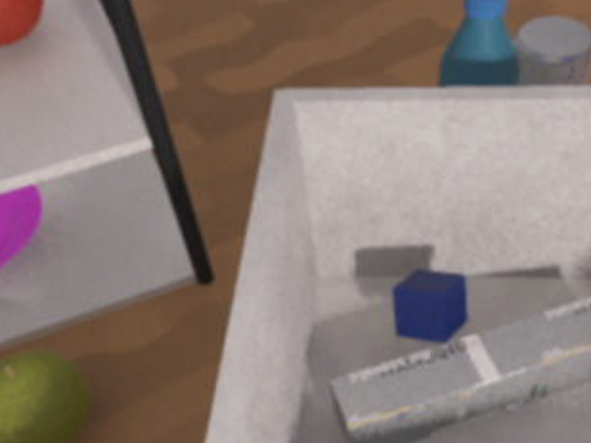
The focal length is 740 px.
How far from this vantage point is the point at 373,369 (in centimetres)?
47.5

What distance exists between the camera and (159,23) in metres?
0.92

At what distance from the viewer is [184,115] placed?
2.565ft

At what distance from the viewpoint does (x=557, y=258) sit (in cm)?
55.7

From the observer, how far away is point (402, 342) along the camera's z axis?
0.54 m

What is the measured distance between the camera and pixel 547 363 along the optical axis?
1.522 ft
